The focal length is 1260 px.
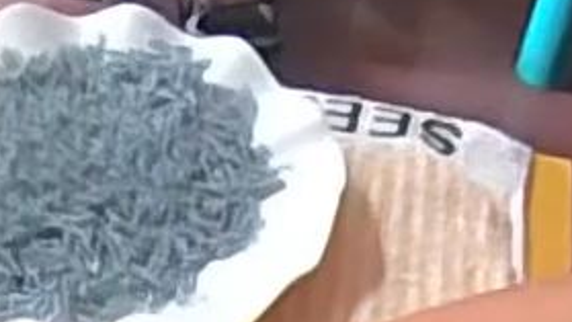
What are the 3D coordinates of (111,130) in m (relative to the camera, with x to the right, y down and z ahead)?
(-0.067, -0.012, 0.479)

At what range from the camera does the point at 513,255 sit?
49.0cm

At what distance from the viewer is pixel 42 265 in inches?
16.66

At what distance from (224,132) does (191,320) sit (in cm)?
9.6

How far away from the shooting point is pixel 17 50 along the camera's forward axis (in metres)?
0.506

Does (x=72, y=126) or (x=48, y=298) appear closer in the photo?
(x=48, y=298)

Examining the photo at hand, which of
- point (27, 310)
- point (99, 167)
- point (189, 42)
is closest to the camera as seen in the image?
point (27, 310)

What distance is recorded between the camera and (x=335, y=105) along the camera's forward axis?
0.539m

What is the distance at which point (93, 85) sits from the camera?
1.630ft

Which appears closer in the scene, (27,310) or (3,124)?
(27,310)

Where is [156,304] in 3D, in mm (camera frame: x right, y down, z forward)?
(-44, 49, 424)

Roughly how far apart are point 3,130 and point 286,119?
111mm

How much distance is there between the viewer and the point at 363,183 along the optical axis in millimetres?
503

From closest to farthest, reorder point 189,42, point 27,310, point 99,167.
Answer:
1. point 27,310
2. point 99,167
3. point 189,42

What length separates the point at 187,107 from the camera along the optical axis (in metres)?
0.491

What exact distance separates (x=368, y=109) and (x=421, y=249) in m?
0.086

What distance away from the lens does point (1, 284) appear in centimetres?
41.4

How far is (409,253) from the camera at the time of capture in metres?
0.472

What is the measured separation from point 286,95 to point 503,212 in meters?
0.097

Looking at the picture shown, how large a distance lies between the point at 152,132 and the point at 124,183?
0.029 metres

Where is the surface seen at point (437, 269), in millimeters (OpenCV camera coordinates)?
(55, 40, 470)

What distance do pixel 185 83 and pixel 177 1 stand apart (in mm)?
986
